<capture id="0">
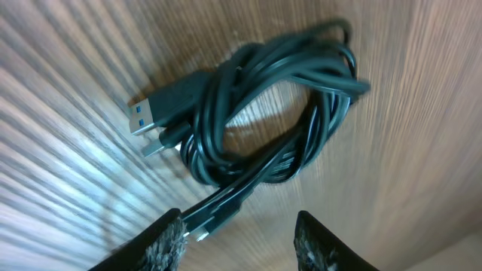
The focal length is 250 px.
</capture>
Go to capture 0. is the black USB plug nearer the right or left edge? left
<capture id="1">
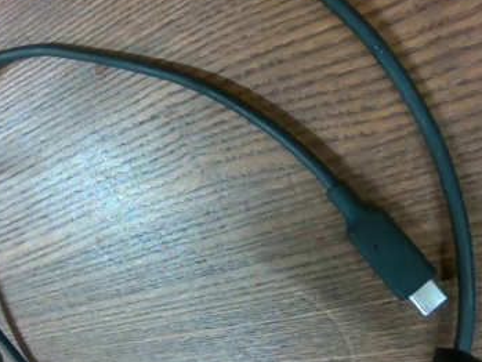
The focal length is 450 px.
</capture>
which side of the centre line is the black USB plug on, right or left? right
